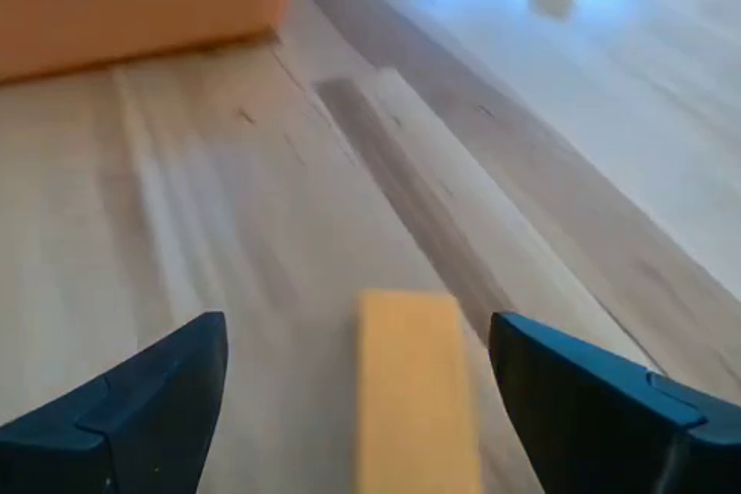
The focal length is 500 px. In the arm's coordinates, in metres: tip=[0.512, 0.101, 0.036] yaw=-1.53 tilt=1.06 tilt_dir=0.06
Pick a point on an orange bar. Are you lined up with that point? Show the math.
Orange bar: at (413, 406)
Going straight down, the gripper lands at: (363, 384)
Gap right in the picture ≈ 0.013 m
Gap up in the picture ≈ -0.007 m
Picture right, in the arm's axes = (cos(yaw), sin(yaw)) = (cos(-1.53), sin(-1.53)) = (0.041, -0.999)
Picture up, in the arm's axes = (-sin(yaw), cos(yaw)) = (0.999, 0.041)
Move = gap right × picture right + gap up × picture up = 0.013 × (0.041, -0.999) + (-0.007) × (0.999, 0.041) = (-0.006, -0.013) m
Target = tip + move = (0.512, 0.101) + (-0.006, -0.013) = (0.506, 0.088) m
Length of the move = √((-0.006)² + (-0.013)²) = 0.014 m
Lined up (within 0.02 m)? 0.014 < 0.02, so yes
